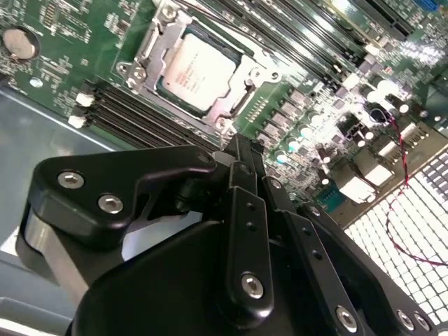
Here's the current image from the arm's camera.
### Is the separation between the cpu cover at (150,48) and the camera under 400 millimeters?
yep

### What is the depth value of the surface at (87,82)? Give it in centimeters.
19.1 centimeters

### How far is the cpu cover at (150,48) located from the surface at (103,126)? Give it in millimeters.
77 millimeters

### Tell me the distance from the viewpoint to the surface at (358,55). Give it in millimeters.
183 millimeters

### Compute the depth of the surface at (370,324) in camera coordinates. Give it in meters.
0.081 meters

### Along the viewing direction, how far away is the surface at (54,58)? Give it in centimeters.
19.8 centimeters

